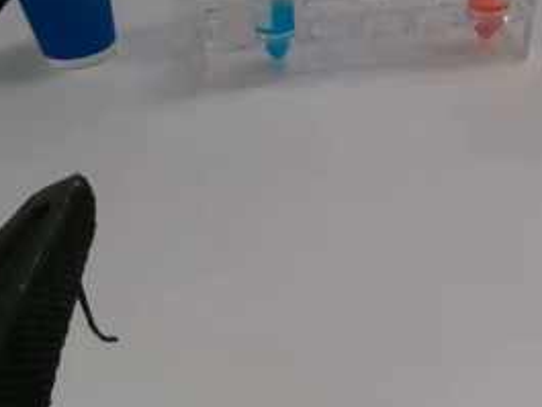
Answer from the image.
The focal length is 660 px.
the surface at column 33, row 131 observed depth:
44.6 centimetres.
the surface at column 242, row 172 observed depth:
38.7 centimetres.
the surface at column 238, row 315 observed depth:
30.1 centimetres.
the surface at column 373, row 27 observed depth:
45.2 centimetres.
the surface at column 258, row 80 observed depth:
46.8 centimetres.
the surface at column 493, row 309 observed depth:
28.8 centimetres.
